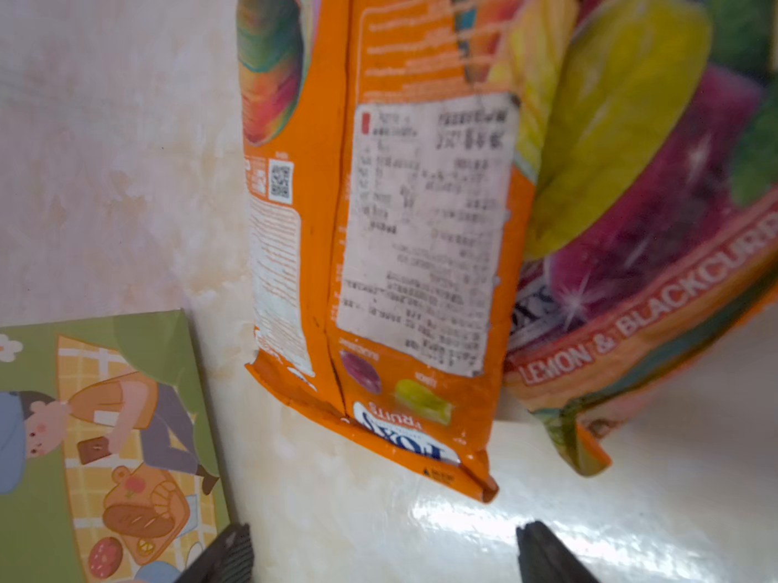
Which way, right or left, must a person slide the bag at (729, 116) in this image to put it in line with the gripper?
Left
From the viewpoint of the camera, is the orange pouch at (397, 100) to the right or left of the bag at (729, 116)?
Left
So the gripper's too close to the orange pouch — which way should it move in the image, up or down?
Down
